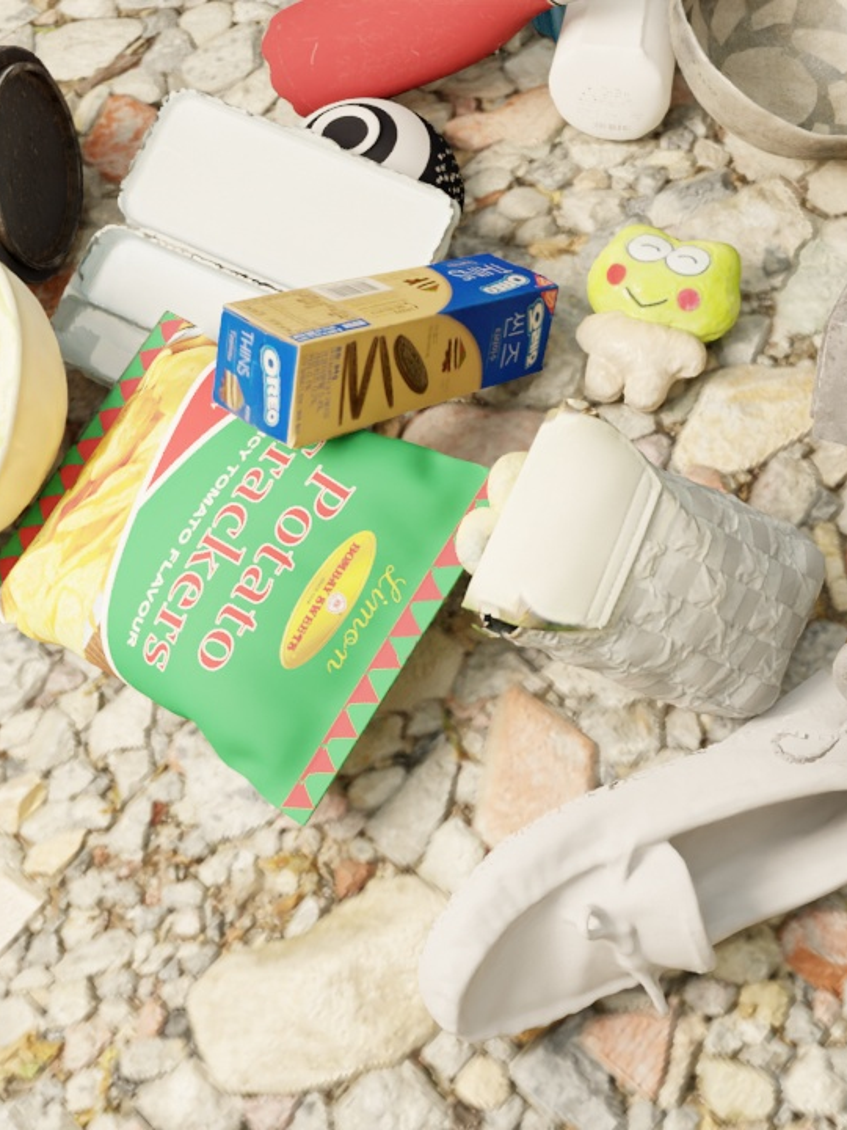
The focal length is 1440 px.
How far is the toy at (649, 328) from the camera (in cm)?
82.9
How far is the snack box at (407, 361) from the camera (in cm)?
76.1
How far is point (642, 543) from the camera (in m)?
0.646
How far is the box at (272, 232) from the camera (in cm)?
84.1
